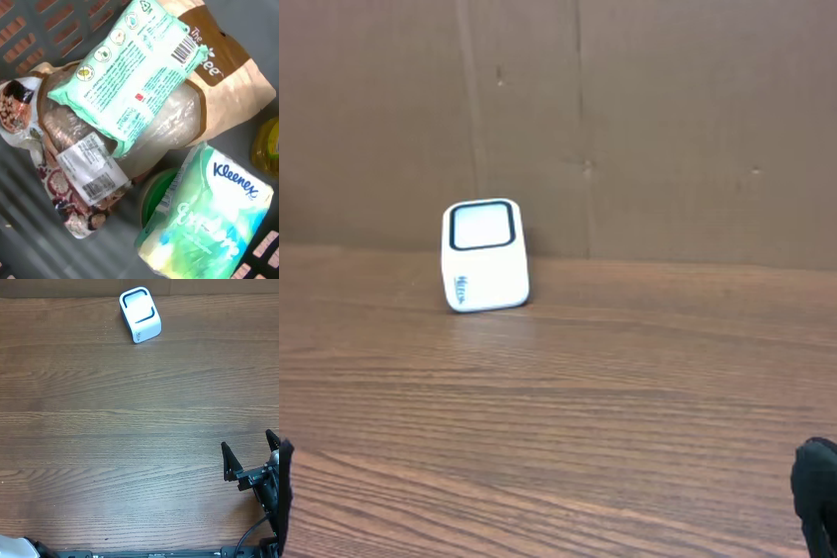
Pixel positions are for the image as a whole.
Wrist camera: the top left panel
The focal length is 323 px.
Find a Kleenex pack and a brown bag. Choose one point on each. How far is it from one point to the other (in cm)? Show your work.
Kleenex pack: at (211, 219), depth ≈ 17.6 cm
Brown bag: at (223, 80), depth ≈ 28.5 cm
Difference in the image plane ≈ 9.8 cm
Depth difference = 28.5 − 17.6 = 10.9 cm
Straight-line distance = √(difference in the image plane² + depth difference²) = √(9.8² + 10.9²) = 14.7 cm
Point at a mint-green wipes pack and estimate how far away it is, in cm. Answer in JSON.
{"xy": [129, 64], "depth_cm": 24.5}
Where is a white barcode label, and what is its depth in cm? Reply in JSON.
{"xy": [88, 166], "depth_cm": 25.3}
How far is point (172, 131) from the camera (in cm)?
27.1
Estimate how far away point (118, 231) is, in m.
0.28
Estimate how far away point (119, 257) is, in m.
0.28
